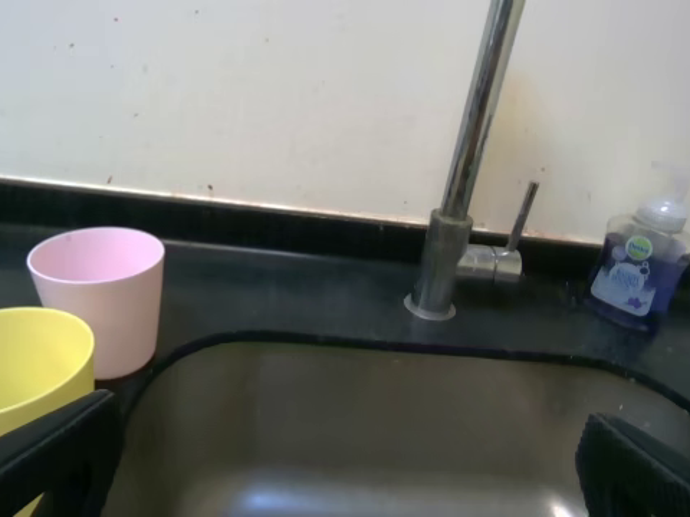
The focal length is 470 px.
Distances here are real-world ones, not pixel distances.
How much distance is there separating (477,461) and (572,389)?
10.8 centimetres

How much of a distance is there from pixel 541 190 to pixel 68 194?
0.47 meters

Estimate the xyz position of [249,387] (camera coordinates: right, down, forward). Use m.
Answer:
(-0.077, 0.104, 0.380)

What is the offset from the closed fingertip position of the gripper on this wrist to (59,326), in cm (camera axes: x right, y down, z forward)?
(-14.8, 0.0, 14.5)

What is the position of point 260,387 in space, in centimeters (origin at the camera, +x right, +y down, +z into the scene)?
(-6.8, 10.5, 38.4)

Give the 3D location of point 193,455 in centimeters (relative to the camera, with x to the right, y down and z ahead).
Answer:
(-11.9, 15.6, 36.8)

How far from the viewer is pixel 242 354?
0.37 metres

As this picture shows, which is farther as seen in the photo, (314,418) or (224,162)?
(224,162)

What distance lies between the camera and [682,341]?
0.44 metres

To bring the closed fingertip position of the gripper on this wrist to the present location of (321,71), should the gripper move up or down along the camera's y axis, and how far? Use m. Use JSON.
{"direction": "up", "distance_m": 0.206}

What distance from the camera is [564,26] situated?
42.1cm

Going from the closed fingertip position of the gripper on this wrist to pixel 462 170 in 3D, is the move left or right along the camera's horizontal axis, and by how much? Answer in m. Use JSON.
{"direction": "right", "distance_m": 0.091}

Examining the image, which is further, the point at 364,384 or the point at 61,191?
the point at 61,191

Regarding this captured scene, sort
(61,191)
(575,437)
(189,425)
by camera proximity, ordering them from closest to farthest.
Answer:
(189,425), (575,437), (61,191)

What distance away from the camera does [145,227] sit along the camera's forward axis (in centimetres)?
47.9

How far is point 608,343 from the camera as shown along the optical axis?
0.41m

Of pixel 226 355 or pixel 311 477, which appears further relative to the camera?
pixel 311 477

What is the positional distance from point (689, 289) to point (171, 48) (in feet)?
1.97

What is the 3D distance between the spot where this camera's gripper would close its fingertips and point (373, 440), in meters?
0.34

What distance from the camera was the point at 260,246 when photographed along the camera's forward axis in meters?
0.49

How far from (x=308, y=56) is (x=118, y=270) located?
0.25 m

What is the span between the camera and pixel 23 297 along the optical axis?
1.255ft

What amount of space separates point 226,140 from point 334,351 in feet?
0.76

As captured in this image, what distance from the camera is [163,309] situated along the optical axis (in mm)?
387

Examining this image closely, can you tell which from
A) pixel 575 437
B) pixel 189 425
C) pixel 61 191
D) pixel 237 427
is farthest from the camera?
pixel 61 191

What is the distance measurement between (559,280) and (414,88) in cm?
25.9

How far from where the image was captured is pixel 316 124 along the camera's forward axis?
451mm
